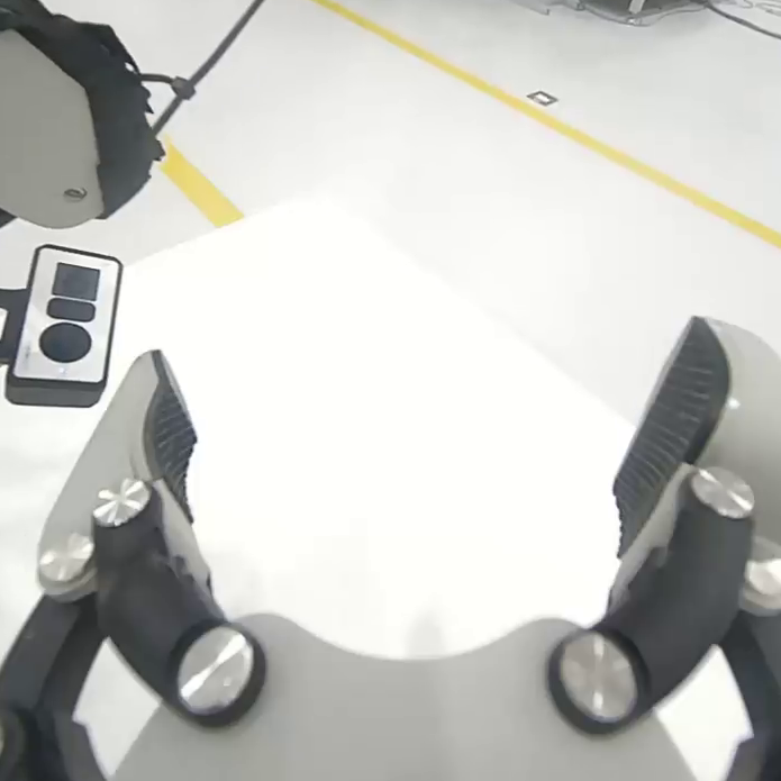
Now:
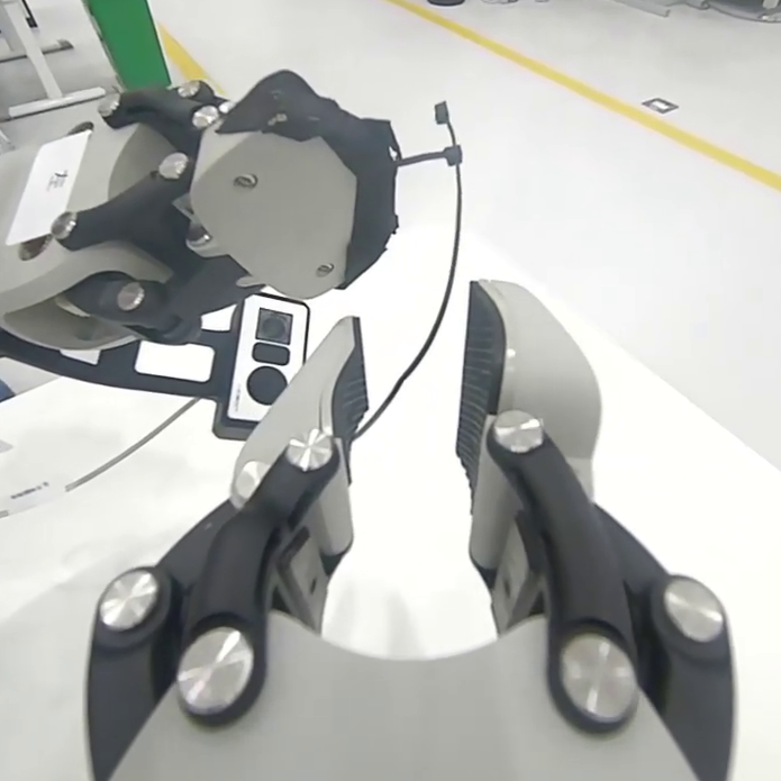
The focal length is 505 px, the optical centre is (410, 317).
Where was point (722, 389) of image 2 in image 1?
[599, 357]
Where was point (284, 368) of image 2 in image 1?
[88, 324]
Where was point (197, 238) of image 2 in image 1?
out of view
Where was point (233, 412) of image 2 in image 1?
[21, 371]
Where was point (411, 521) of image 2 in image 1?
[273, 489]
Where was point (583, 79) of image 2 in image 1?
[473, 70]
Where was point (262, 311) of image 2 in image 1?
[61, 267]
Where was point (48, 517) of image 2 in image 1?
out of view
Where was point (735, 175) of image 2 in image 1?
[608, 164]
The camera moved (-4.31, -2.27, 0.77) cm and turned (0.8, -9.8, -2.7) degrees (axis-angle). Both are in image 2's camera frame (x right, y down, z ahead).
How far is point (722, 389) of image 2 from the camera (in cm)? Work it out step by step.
Match in image 1: (599, 357)
Lens distortion: small
Without the rotation = (599, 357) rotated by (-0.8, 9.8, 2.7) degrees = (703, 380)
Parallax in x = 703 - 722 = -19 px
Pixels from centre = 703 - 410 = 293 px
Depth = (focal length * move right - pixels from centre * move ahead) / parallax = (505 * (-4.31) - 293 * 0.77) / (-19) = (-2176.55 - 225.61) / (-19) = -2402.16 / (-19) = 126.4 cm
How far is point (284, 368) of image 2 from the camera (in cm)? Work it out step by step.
Match in image 1: (88, 324)
Lens distortion: small
Without the rotation = (88, 324) rotated by (-0.8, 9.8, 2.7) degrees = (198, 318)
Parallax in x = 198 - 284 = -86 px
Pixels from centre = 198 - 410 = -212 px
Depth = (focal length * move right - pixels from centre * move ahead) / parallax = (505 * (-4.31) - (-212) * 0.77) / (-86) = (-2176.55 - (-163.24)) / (-86) = -2013.31 / (-86) = 23.4 cm
